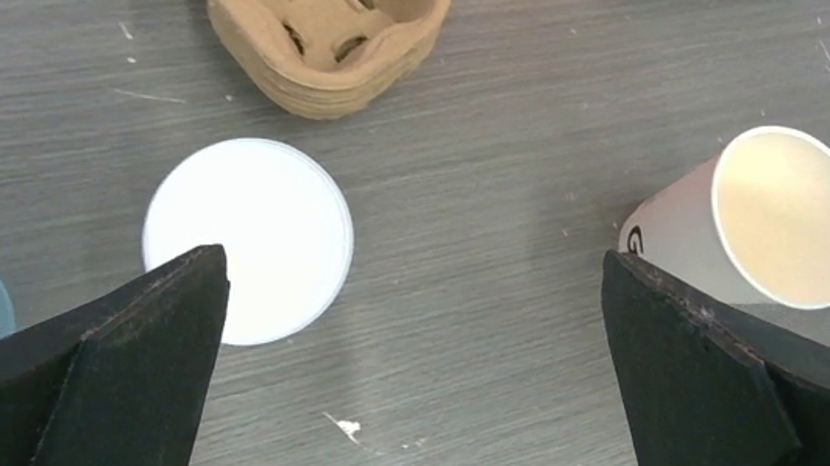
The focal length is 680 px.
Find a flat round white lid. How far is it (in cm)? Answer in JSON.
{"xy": [248, 239], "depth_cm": 30.0}
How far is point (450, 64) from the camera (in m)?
0.415
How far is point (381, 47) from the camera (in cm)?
31.2
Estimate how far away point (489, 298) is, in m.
0.382
